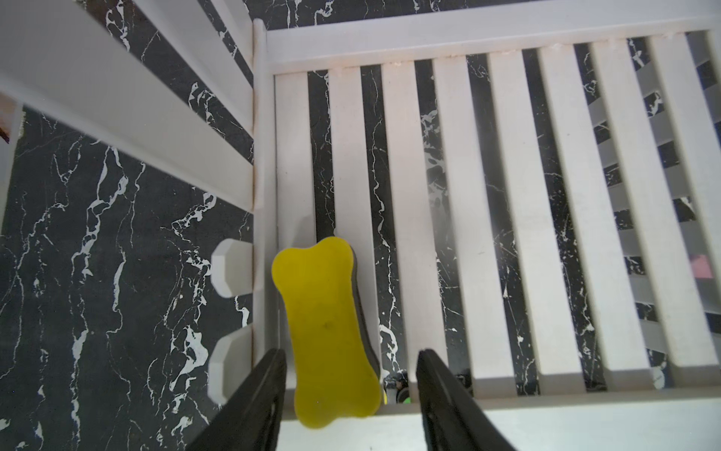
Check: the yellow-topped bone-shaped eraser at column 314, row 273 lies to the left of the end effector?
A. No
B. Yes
B. Yes
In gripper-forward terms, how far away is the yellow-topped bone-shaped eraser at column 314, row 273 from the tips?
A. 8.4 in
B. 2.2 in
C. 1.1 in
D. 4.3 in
C. 1.1 in
